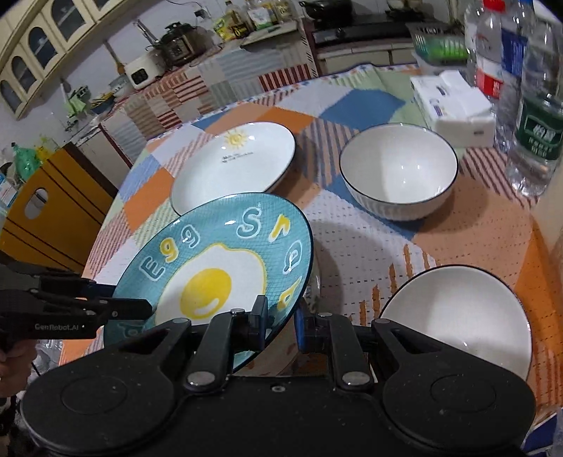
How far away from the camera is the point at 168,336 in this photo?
7.8 cm

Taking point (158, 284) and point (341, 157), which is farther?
point (341, 157)

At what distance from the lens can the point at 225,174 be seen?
0.398 meters

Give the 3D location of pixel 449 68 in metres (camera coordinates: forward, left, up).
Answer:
(0.294, -0.291, 0.298)

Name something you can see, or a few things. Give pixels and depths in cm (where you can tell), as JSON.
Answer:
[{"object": "white bowl", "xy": [399, 169], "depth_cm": 26.5}, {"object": "wooden chair", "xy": [49, 214]}, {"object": "tissue pack", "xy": [454, 105], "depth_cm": 24.5}, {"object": "white sun-print plate", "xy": [234, 162], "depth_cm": 40.6}]

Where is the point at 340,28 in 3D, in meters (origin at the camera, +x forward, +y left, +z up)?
(0.912, -0.306, 1.040)

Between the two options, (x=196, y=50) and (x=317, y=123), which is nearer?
(x=317, y=123)

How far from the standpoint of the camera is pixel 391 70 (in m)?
0.437

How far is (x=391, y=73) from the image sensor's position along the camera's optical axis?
1.402 feet

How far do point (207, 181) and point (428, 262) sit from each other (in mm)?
336

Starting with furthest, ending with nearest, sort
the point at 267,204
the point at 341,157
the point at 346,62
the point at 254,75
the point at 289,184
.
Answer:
the point at 254,75
the point at 346,62
the point at 289,184
the point at 341,157
the point at 267,204

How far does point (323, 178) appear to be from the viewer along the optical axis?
32.6 centimetres

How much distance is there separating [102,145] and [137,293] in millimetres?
1767

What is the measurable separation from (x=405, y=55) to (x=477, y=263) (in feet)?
4.106

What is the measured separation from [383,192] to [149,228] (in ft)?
1.190

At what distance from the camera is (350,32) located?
2.988 feet

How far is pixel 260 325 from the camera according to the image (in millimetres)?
104

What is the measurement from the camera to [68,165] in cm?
55.3
